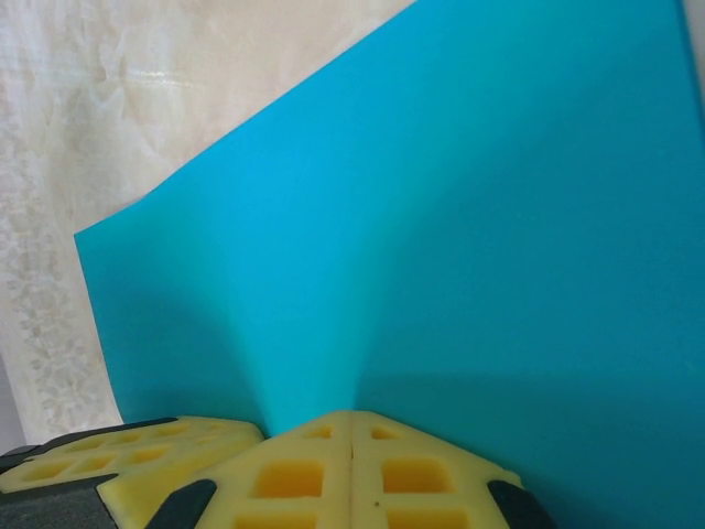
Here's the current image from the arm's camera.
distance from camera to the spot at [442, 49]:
64 mm.
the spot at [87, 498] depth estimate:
87 mm.
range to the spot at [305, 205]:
91 mm.
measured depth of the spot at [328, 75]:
80 mm.
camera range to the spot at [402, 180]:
73 mm.
